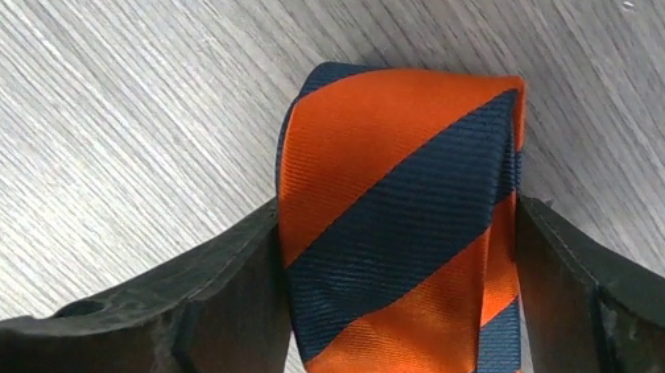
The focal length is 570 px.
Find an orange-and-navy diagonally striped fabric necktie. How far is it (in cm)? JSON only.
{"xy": [401, 137], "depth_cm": 11.0}
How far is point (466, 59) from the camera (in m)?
0.14
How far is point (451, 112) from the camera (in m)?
0.11
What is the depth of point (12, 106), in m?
0.14
